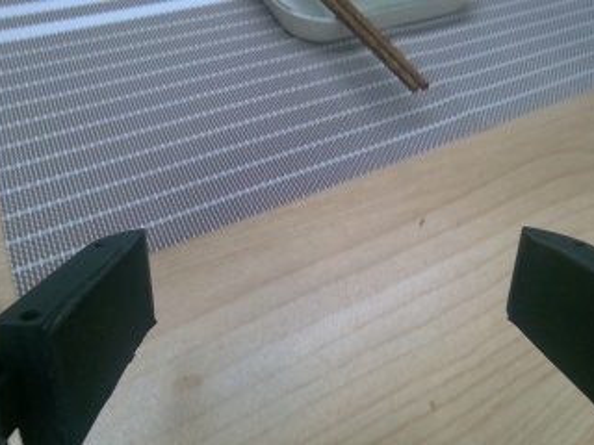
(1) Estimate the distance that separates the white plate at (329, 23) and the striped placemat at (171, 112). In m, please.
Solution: It's about 0.100 meters.
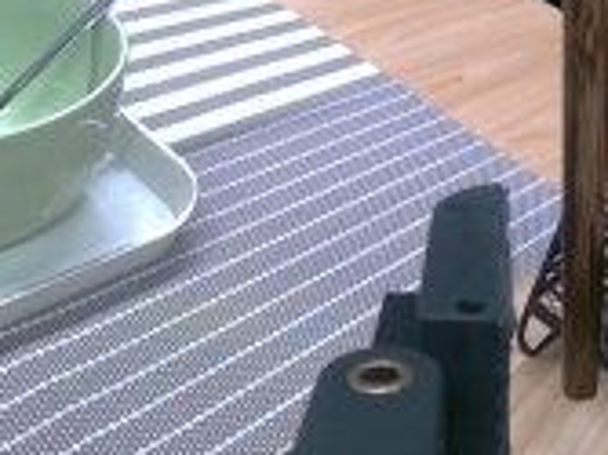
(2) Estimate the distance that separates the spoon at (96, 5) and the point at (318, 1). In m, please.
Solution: It's about 0.205 meters.
